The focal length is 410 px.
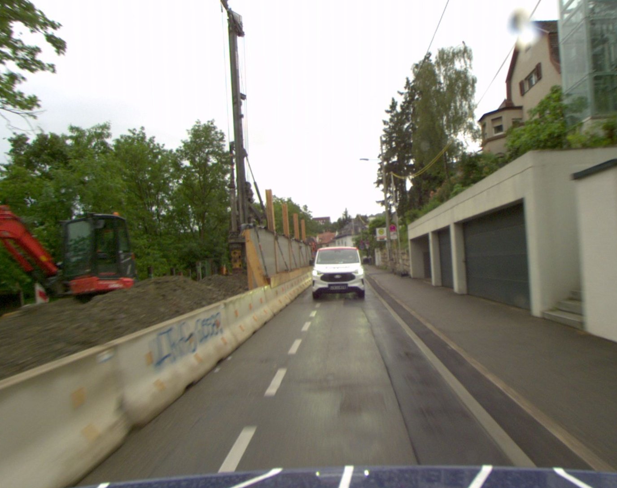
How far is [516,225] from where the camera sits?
8639 millimetres

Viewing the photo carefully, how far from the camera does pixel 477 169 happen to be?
27890 mm

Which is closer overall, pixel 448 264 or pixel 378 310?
pixel 378 310

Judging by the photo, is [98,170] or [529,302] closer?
[529,302]

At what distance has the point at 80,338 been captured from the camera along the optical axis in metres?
5.05

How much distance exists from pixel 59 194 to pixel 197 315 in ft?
50.2

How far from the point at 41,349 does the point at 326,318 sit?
707 centimetres

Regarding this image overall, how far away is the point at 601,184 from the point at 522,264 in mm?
3589

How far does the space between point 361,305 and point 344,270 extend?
1.40 meters

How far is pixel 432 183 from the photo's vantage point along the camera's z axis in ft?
128

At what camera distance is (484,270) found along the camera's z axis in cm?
1076

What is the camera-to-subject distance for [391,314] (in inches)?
428

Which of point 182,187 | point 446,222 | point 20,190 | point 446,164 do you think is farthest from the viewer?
point 182,187

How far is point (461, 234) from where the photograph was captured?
12.7m

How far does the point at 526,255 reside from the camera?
8.10m

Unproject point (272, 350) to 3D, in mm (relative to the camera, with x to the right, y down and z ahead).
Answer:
(-623, 1963, 7548)

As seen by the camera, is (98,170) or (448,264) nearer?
(448,264)

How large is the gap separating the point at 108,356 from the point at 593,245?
6437mm

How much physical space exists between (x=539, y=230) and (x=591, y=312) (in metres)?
2.14

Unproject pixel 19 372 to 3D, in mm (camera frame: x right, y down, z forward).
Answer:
(-2626, 1194, 4020)

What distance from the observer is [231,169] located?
3801 cm

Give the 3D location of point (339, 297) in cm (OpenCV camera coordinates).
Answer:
(130, 212, 1590)

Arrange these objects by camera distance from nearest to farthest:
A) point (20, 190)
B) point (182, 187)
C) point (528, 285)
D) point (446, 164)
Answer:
point (528, 285)
point (20, 190)
point (446, 164)
point (182, 187)
